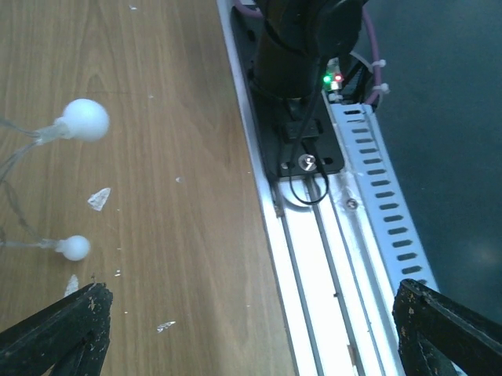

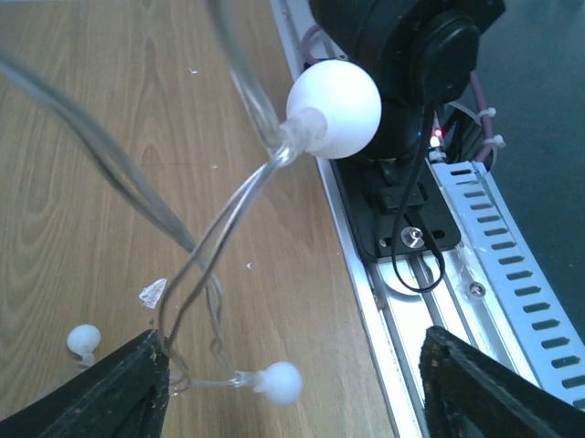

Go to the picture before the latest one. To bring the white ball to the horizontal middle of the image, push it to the right.
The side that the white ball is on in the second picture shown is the left.
